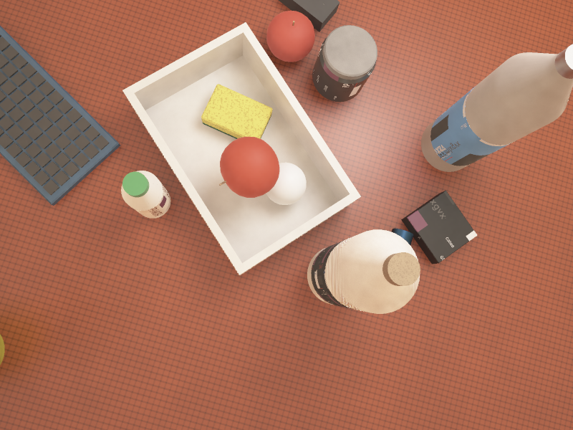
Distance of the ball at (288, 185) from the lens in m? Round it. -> Maybe 0.69m.
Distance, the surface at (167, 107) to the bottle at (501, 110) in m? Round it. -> About 0.47m.
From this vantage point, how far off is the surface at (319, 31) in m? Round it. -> It's 0.80m away.
